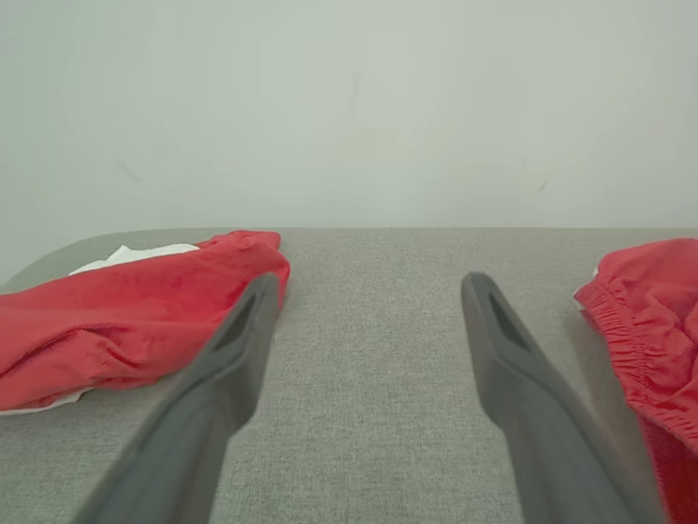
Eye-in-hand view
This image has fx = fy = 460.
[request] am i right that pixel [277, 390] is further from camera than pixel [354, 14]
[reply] no
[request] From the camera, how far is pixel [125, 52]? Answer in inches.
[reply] Close to 23.4 in.
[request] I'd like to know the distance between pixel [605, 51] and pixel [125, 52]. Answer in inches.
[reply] Close to 24.1 in.
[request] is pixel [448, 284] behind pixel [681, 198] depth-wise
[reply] no
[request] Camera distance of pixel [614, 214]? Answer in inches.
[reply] That's 26.4 in.
